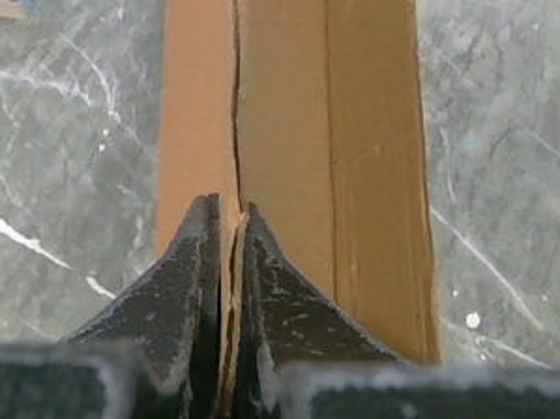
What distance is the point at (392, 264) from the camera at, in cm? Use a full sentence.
From where the picture was taken, the point at (392, 264) is about 29.6 cm away.
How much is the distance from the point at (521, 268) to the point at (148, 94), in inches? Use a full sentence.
The distance separating the point at (521, 268) and the point at (148, 94) is roughly 9.2 in.
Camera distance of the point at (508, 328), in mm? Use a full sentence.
The point at (508, 328) has a depth from the camera of 376 mm.
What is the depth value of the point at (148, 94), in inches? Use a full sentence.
The estimated depth of the point at (148, 94) from the camera is 17.5 in.
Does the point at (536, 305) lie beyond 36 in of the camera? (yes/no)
No.
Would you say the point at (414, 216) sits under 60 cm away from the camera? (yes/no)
Yes.
